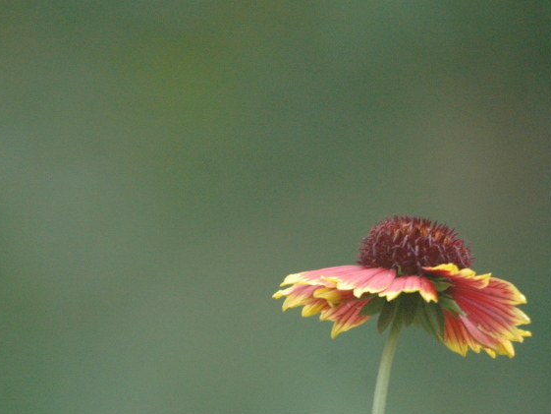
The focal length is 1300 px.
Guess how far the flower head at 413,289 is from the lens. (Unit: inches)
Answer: Estimated at 10.9 in.
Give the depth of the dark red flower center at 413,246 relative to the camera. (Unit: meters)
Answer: The camera is 0.298 m from the dark red flower center at 413,246.
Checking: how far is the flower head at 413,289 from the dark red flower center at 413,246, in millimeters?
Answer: Close to 23 mm.
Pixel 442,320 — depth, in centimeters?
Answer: 30.0 cm, roughly.
